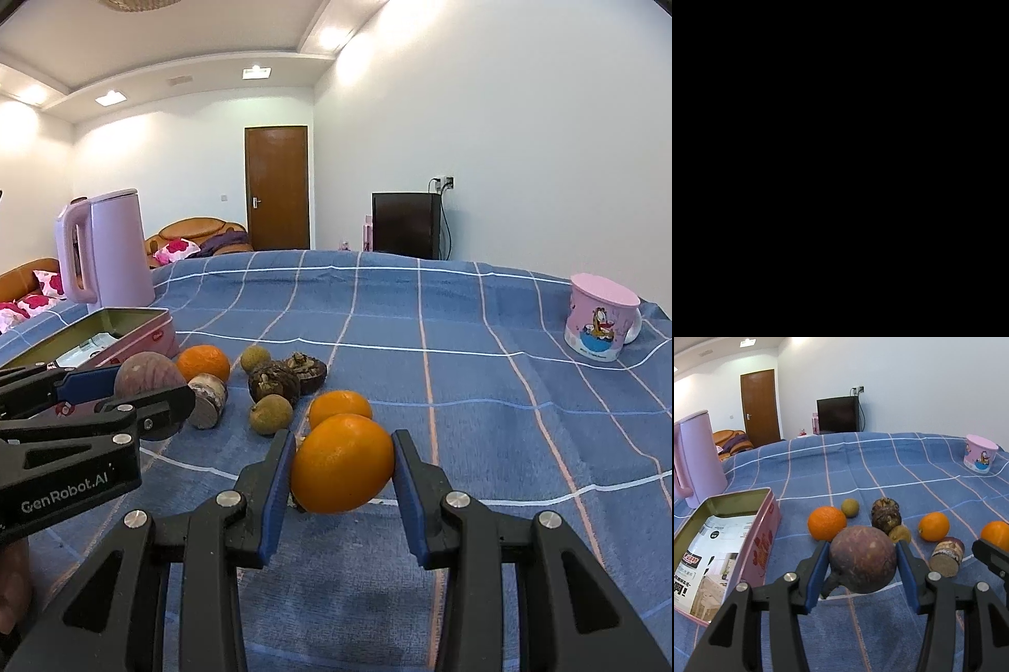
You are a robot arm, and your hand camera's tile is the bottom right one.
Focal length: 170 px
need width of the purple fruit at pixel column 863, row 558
~43 mm
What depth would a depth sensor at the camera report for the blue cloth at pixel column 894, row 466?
~388 mm
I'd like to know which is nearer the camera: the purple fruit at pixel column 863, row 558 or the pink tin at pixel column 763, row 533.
the purple fruit
